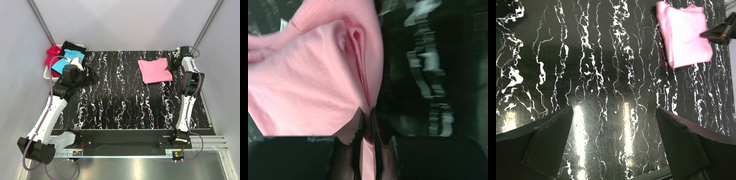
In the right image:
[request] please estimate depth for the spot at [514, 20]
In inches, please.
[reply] It's roughly 12.6 in from the lens.
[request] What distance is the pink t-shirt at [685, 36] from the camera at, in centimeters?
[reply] I'd estimate 52.6 cm.
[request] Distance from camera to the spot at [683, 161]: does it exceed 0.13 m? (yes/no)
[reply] no
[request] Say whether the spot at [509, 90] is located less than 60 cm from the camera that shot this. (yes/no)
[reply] yes
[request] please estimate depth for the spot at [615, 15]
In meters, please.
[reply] The depth is 0.435 m.
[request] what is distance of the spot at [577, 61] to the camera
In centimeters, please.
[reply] The spot at [577, 61] sits about 37.6 cm away.
